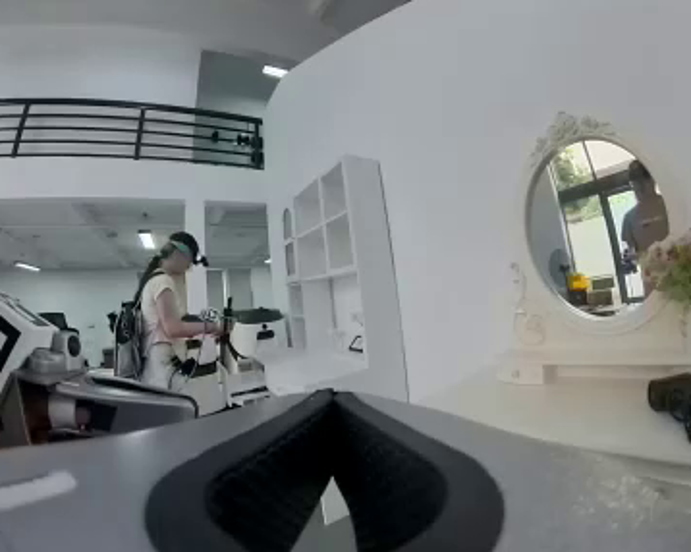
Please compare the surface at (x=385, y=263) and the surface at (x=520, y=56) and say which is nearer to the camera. The surface at (x=520, y=56).
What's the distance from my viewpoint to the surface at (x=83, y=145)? 2.30 m.
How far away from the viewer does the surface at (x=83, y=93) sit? 2.34 m.
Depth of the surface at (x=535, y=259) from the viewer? 0.92 m.
